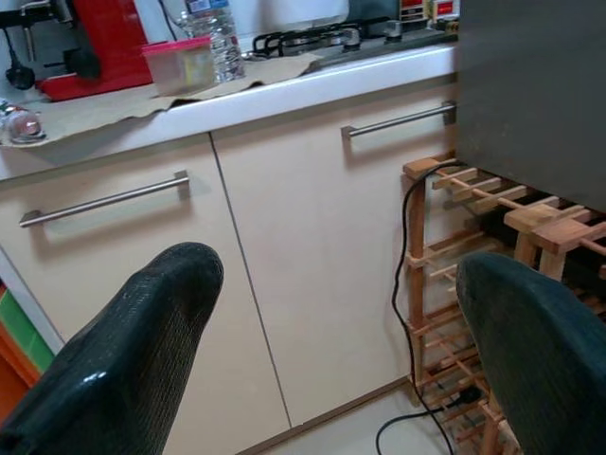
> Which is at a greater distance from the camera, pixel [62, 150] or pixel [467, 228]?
pixel [467, 228]
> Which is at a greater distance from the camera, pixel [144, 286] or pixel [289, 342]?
pixel [289, 342]
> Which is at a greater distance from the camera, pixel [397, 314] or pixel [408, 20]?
pixel [397, 314]
